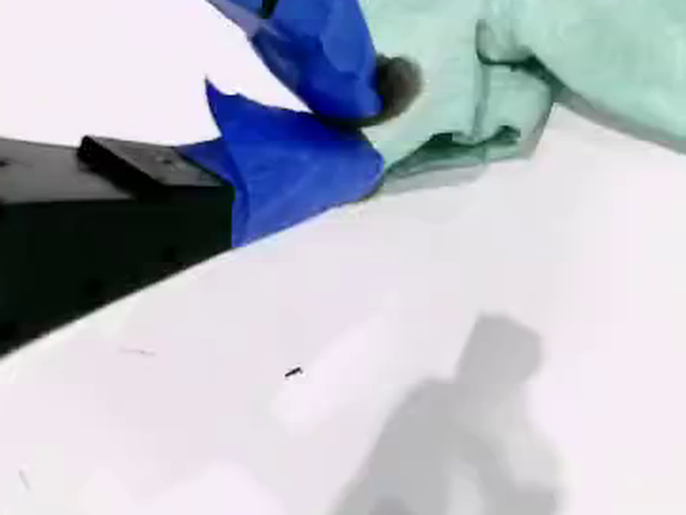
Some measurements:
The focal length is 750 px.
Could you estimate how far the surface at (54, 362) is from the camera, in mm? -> Approx. 233mm
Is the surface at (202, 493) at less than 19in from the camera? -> Yes
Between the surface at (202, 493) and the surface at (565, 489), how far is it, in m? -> Approx. 0.091m
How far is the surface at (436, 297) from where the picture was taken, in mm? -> Approx. 175mm
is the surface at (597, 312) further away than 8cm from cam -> Yes
